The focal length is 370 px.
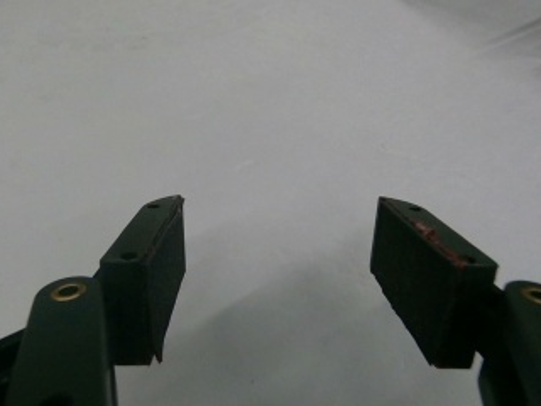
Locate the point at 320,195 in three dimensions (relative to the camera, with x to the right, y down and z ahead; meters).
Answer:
(0.020, -0.003, 0.150)

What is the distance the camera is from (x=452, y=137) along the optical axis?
6.64 inches

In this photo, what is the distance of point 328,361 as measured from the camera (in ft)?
0.362

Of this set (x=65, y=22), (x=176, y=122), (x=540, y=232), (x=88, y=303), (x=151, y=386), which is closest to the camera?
(x=88, y=303)

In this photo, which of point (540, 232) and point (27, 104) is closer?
point (540, 232)

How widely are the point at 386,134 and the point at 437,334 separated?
4.49 inches

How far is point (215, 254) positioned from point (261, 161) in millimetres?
50

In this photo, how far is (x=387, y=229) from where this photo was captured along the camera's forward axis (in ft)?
0.311

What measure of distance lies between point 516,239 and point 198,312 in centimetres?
11.4

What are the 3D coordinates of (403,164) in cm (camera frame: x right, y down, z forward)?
(5.6, -1.6, 15.9)

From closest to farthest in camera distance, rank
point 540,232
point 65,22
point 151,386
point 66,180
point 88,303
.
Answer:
1. point 88,303
2. point 151,386
3. point 540,232
4. point 66,180
5. point 65,22

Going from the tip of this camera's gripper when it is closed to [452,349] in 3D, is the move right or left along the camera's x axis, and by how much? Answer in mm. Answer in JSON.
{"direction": "right", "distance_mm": 34}

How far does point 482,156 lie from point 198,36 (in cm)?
18.0

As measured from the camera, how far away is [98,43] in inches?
9.39

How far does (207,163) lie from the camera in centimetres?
16.4

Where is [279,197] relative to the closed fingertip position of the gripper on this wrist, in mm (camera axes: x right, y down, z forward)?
(2, -10, 36)

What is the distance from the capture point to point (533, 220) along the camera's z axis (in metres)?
0.140

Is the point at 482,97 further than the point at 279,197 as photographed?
Yes

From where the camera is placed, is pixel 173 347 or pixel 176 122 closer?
pixel 173 347

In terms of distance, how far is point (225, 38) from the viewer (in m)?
0.234

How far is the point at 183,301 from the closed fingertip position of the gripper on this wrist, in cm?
4.1

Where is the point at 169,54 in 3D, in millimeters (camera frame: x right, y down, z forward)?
(-63, -92, 224)

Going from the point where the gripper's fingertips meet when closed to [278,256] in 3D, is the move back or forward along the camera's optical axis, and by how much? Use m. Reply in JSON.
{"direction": "forward", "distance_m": 0.019}

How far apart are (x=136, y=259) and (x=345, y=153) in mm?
119

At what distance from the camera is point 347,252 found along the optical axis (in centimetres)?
13.3

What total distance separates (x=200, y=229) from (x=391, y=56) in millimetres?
150

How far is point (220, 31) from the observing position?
0.240m
